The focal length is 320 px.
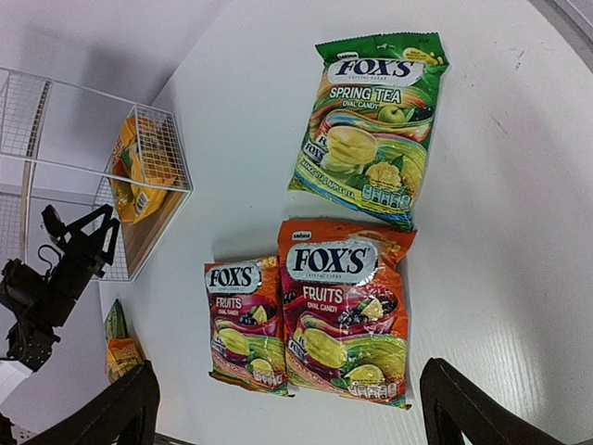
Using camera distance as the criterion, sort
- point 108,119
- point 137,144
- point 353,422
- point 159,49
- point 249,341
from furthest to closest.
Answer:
point 108,119, point 159,49, point 137,144, point 249,341, point 353,422

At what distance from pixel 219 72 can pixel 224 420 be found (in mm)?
523

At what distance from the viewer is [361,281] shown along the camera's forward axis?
225mm

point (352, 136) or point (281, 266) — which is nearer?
point (352, 136)

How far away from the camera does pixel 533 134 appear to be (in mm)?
178

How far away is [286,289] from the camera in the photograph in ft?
0.969

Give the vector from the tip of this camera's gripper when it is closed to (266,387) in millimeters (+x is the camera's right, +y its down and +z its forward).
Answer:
(-24, 122, 212)

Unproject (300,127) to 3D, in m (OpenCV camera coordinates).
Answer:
(0.011, -0.102, 0.331)

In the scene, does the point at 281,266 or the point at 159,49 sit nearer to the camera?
the point at 281,266

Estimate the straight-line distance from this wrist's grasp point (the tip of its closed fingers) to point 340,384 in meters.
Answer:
0.170

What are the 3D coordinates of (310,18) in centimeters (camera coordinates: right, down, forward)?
(2.5, -25.1, 33.4)

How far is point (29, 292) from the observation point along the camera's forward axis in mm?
328

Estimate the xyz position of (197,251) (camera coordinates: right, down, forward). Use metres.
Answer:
(-0.134, 0.042, 0.450)

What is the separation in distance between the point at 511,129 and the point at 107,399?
272 millimetres

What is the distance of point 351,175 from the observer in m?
0.259

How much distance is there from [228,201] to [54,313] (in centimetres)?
30.8

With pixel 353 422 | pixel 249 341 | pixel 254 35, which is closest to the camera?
pixel 353 422

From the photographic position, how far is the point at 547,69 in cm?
16.7

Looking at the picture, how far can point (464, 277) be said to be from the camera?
210mm

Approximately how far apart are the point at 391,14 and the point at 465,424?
0.331 metres

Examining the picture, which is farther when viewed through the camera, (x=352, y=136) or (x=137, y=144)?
(x=137, y=144)

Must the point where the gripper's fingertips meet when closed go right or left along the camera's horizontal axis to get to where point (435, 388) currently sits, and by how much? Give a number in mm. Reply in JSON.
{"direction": "right", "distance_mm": 46}

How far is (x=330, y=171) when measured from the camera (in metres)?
0.275

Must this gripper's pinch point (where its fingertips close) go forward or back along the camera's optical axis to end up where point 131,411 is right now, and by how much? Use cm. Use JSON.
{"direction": "back", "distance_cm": 1.9}

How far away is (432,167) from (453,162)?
1.8cm

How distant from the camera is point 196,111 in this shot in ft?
1.605

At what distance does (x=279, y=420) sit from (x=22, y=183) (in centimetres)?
44.1
